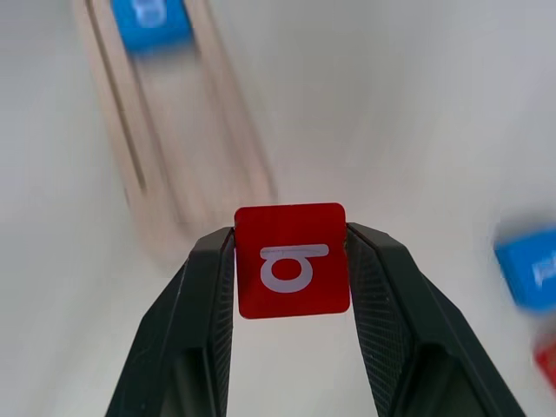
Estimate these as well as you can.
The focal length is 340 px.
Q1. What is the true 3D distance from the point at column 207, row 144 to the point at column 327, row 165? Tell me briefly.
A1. roughly 56 millimeters

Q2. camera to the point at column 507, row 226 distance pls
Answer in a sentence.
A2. The point at column 507, row 226 sits about 162 millimeters away.

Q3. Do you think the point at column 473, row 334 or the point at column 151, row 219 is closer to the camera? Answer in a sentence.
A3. The point at column 473, row 334 is nearer the lens.

